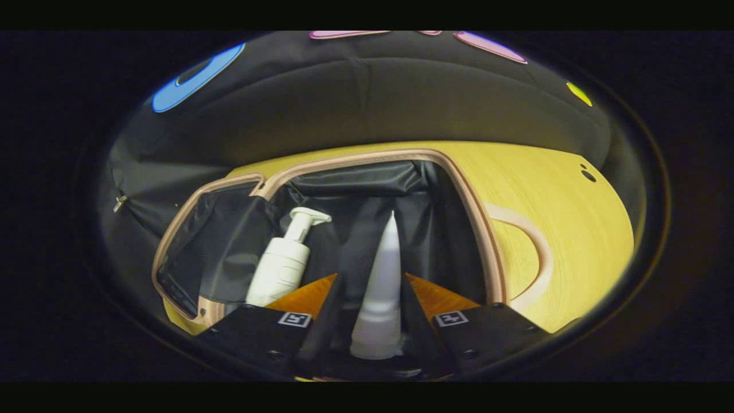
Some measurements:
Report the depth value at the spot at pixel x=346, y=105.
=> 23.7 cm
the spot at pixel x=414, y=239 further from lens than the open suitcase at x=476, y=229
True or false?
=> True
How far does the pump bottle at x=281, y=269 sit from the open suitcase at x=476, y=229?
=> 16.8 cm
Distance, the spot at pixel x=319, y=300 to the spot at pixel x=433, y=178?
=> 18.7 cm
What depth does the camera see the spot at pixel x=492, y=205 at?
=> 18.7 cm
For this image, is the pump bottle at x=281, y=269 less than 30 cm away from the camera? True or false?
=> True
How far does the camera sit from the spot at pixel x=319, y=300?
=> 9.8 cm
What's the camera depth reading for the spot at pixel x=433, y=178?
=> 19.5 cm
